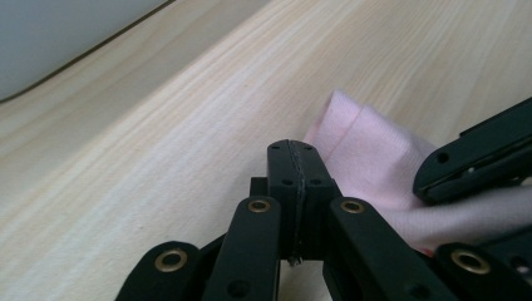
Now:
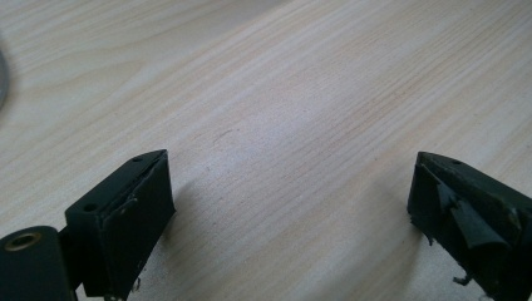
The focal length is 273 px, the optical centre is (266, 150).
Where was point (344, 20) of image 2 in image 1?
[202, 128]
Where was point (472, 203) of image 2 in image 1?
on the gripper
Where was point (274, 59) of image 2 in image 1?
[113, 208]
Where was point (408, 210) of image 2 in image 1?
on the gripper
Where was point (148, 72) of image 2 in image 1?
out of view
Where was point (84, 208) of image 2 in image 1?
on the gripper
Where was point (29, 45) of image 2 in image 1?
out of view
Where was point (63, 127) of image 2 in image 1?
out of view
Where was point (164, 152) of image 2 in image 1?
on the gripper
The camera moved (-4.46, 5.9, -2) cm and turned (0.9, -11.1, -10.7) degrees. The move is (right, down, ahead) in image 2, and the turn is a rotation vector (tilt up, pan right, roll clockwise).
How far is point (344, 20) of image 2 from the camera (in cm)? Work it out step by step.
Same point in image 1: (202, 128)
Lens distortion: small
With the camera's turn undone = (202, 128) rotated by (-0.9, 11.1, 10.7) degrees = (260, 126)
Parallax in y = 126 - 20 = 106 px
Pixels from centre = 126 - 150 = -24 px
Depth = (focal length * move down - pixels from centre * move ahead) / parallax = (273 * 5.9 - (-24) * (-2)) / 106 = (1610.7 - 48) / 106 = 1562.7 / 106 = 14.7 cm
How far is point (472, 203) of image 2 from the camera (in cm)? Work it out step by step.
Same point in image 1: it moves with the camera, so can't triangulate
Depth ≈ 6.4 cm
